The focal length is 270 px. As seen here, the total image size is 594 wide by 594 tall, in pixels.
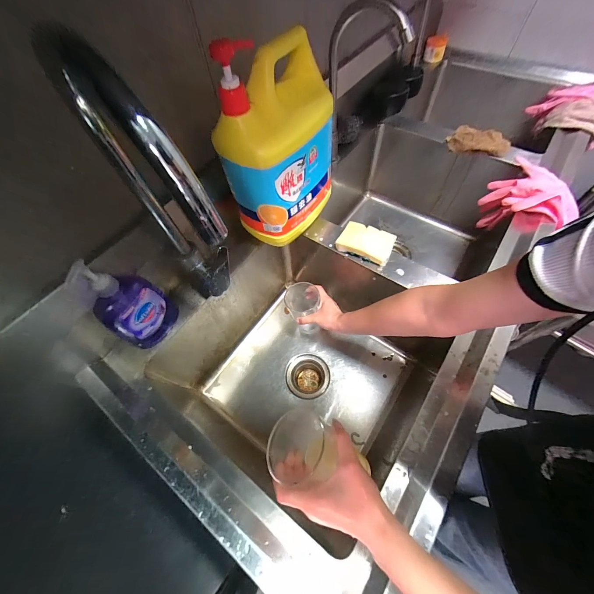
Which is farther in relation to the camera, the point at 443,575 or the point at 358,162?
the point at 358,162

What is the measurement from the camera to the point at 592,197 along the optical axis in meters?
0.668

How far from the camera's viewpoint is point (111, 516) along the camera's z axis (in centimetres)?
31.8

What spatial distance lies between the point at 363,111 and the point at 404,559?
3.137 ft

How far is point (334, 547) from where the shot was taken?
0.339m

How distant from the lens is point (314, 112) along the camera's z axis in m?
0.429

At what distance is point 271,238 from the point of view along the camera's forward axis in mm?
528

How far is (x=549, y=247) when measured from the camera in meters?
0.244

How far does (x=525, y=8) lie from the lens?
89.5cm

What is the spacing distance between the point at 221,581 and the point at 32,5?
2.331 feet

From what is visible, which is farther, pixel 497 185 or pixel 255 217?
pixel 497 185

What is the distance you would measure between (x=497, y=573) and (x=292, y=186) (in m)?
0.784

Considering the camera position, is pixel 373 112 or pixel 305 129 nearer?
pixel 305 129

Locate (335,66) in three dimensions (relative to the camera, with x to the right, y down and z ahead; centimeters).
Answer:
(9.2, -55.4, 64.3)

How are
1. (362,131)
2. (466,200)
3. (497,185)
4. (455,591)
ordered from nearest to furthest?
(455,591), (497,185), (362,131), (466,200)

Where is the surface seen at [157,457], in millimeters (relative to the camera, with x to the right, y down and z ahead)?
(-202, 232, 387)

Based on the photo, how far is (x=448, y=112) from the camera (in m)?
1.038

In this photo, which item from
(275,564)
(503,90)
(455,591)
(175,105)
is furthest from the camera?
(503,90)

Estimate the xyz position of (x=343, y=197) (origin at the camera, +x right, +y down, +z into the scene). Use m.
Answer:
(0.163, -0.350, 0.942)

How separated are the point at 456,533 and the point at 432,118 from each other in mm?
1320

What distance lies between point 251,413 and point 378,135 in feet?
2.811

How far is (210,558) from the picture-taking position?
0.319 metres

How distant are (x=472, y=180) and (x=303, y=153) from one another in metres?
0.649
